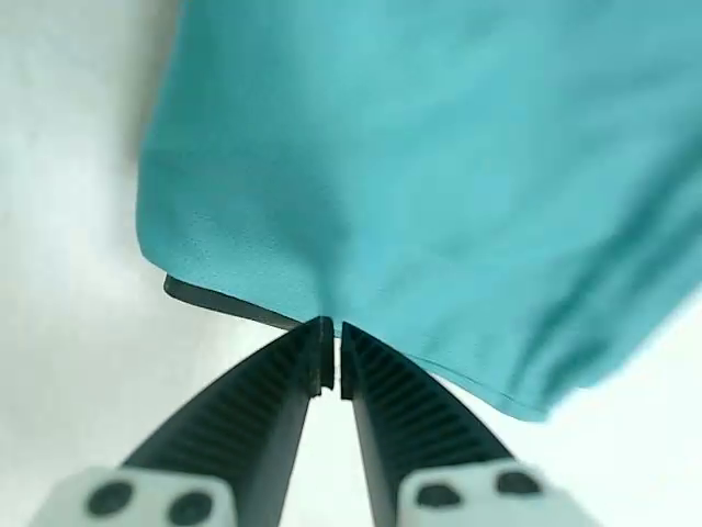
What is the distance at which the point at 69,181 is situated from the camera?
0.550 ft

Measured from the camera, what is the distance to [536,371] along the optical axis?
188 mm

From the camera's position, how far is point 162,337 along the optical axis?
19.0cm

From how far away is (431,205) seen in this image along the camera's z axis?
165 mm

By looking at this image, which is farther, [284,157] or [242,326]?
[242,326]

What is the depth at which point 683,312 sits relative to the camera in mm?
202

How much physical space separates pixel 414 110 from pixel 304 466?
0.508ft

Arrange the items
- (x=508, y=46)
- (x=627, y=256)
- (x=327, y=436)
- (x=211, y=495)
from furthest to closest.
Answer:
(x=327, y=436) > (x=627, y=256) > (x=508, y=46) > (x=211, y=495)

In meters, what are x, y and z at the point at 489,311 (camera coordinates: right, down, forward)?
(0.047, 0.017, 0.180)

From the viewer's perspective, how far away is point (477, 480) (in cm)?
7.6

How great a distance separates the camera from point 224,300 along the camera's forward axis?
16.7 centimetres

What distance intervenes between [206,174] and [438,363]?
10.4 centimetres

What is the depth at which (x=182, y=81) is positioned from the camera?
14.3 cm

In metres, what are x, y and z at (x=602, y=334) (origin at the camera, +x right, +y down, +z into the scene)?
(0.088, 0.026, 0.182)

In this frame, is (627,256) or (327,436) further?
(327,436)

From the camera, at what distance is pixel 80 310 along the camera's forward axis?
0.604 feet

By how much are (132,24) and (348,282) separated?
10.3cm

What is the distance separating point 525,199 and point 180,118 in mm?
111

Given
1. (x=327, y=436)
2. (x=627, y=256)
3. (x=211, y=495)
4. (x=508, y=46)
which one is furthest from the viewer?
(x=327, y=436)

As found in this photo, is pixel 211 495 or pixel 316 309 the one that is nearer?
pixel 211 495

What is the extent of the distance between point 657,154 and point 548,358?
79 mm

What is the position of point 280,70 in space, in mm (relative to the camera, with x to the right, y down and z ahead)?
(-23, -55, 143)

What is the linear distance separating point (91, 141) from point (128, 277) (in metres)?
0.049
